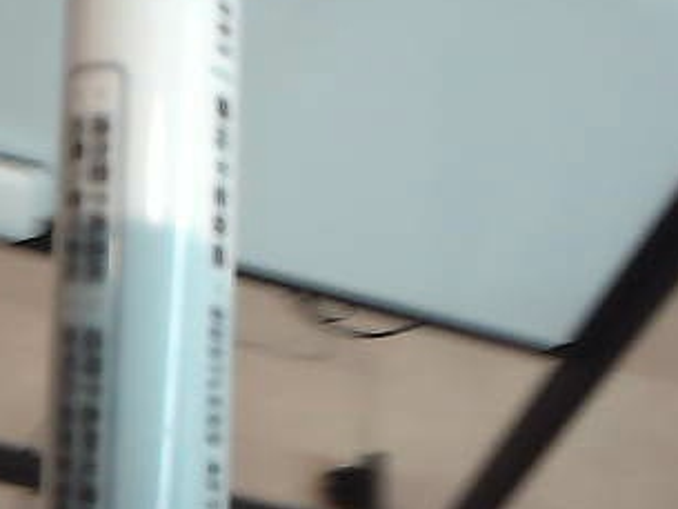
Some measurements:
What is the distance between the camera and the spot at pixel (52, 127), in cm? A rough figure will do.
68 cm
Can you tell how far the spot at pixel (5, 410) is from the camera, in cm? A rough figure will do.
138 cm
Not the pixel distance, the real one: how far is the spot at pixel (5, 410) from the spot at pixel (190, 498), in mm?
1388 mm
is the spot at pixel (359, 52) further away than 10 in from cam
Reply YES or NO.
YES
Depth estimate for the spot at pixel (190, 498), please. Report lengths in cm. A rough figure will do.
8 cm
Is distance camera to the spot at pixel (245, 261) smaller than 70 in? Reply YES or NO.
YES
